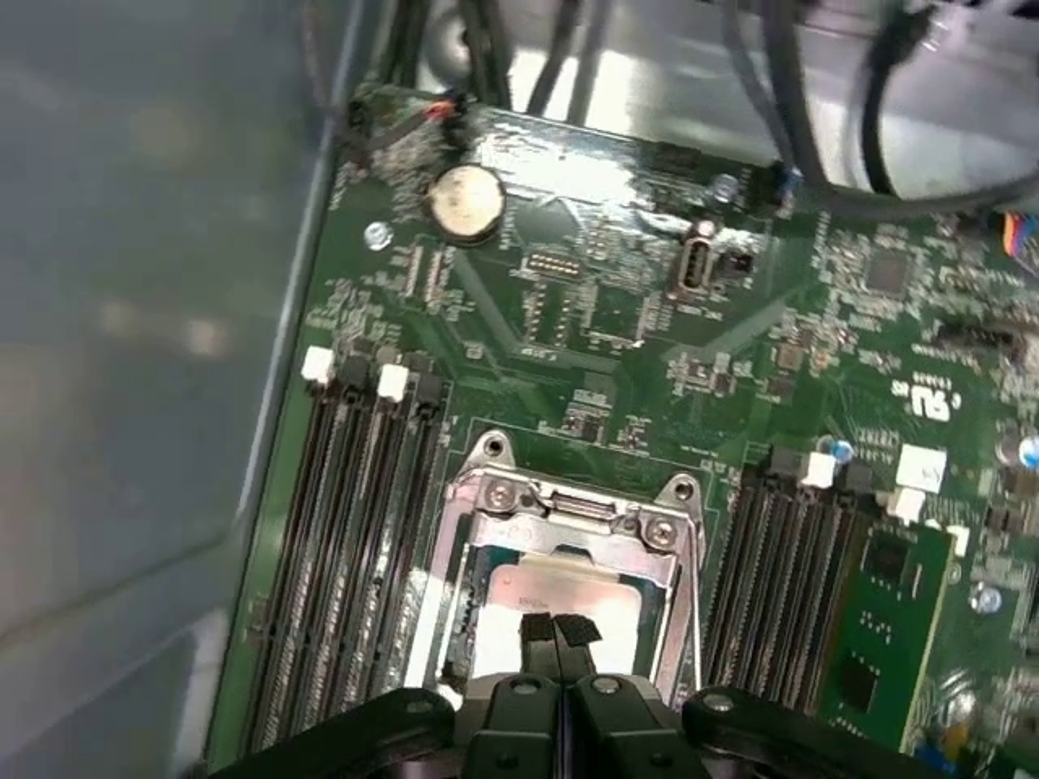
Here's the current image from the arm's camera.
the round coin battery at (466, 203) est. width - 2.1 centimeters
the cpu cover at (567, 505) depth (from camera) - 18.1 centimeters
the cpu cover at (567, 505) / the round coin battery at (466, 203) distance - 8.9 centimeters
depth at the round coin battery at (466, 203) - 18.0 centimeters
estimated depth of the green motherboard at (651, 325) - 18.6 centimeters
